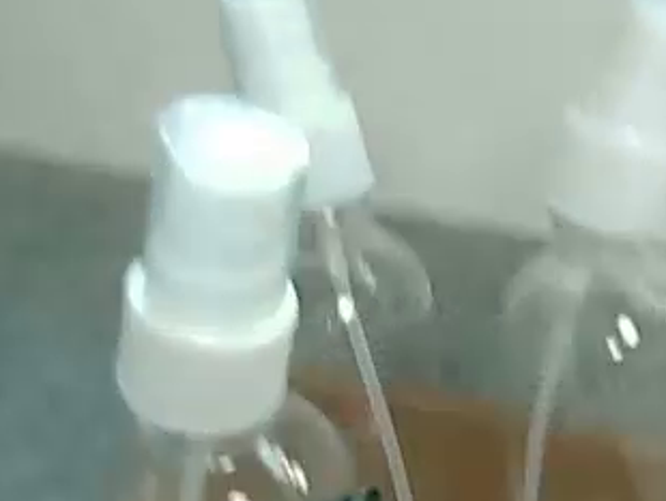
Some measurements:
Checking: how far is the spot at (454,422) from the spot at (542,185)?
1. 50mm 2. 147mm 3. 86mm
2. 147mm
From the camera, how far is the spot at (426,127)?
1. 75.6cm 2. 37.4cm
2. 37.4cm
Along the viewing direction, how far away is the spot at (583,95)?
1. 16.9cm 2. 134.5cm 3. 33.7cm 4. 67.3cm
3. 33.7cm
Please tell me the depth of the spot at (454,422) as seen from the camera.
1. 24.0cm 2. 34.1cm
1. 24.0cm
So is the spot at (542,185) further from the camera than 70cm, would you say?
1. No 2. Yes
1. No
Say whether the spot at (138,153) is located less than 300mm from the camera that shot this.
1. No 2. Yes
1. No
